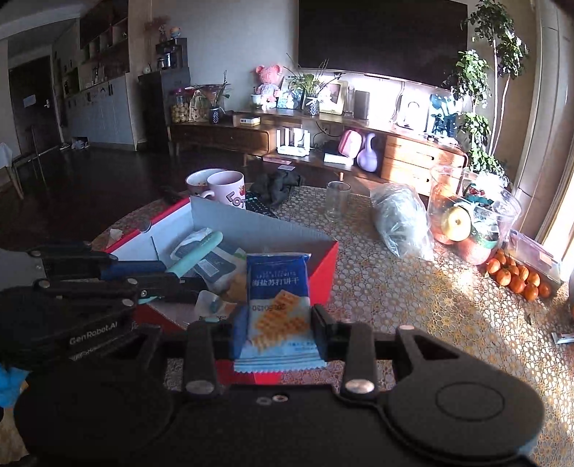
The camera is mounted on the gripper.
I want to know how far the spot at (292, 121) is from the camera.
1918 millimeters
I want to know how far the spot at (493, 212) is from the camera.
436 millimeters
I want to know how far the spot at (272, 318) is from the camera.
140 millimeters
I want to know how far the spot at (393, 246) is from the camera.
498 millimeters
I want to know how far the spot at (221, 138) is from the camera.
2121 millimeters
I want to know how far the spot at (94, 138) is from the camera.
3121 millimeters
